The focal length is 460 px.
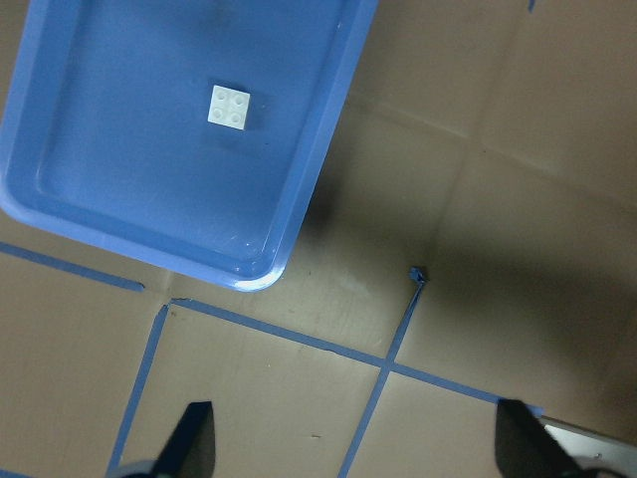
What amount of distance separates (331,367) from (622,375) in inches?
12.86

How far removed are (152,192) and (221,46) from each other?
151 mm

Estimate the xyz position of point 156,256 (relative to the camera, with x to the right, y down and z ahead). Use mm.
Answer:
(-141, 15, 392)

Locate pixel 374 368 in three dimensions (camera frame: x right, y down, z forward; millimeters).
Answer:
(56, 141, 497)

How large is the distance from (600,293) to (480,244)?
0.148 meters

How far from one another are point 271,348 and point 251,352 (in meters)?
0.021

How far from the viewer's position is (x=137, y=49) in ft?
1.371

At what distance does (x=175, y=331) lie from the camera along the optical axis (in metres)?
0.475

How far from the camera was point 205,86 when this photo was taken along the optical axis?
0.428m

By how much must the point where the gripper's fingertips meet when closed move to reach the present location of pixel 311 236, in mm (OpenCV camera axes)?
(-24, -60, 302)

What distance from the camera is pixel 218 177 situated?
0.445m

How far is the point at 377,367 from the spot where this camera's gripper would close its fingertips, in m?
0.350

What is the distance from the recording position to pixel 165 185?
0.442m

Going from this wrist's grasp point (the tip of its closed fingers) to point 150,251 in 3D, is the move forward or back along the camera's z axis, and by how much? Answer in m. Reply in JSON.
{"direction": "forward", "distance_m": 0.232}

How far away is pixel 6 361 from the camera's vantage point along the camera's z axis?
1.554 feet

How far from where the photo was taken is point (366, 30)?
366mm

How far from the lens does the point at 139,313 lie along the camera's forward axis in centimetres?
46.9

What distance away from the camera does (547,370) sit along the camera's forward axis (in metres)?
0.508

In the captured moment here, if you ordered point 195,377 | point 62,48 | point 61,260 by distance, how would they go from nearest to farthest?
point 62,48
point 61,260
point 195,377

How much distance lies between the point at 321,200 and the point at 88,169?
22.1 cm

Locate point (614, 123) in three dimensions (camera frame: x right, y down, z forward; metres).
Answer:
(0.294, -0.115, 0.463)

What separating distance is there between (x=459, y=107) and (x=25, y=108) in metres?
0.388

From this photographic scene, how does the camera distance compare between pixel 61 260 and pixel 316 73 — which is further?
pixel 61 260

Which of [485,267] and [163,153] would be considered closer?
[163,153]

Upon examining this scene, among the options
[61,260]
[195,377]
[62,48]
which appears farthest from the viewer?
[195,377]

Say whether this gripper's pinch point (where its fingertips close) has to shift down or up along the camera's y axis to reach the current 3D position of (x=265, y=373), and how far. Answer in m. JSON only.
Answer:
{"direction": "down", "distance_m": 0.087}

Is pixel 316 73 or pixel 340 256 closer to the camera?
pixel 316 73
